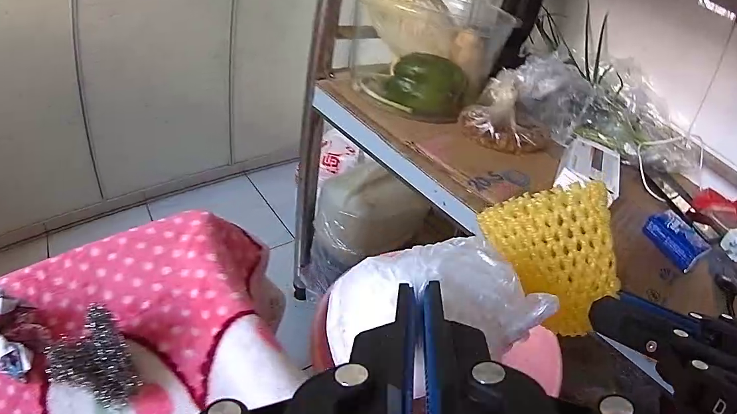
**Question:** in the frame, does the pink spotted towel located at column 188, row 291 sit left or right of the green pepper?
**Answer:** Left

**Question:** Would carrying the green pepper to the pink spotted towel located at column 188, row 291 move it farther from the camera or closer to the camera?
**Answer:** Closer

**Question:** In the image, to move the pink spotted towel located at column 188, row 291 to the green pepper, is the direction down or up?
**Answer:** Up

**Question:** Does the green pepper have a width larger than 200 mm?
**Answer:** No

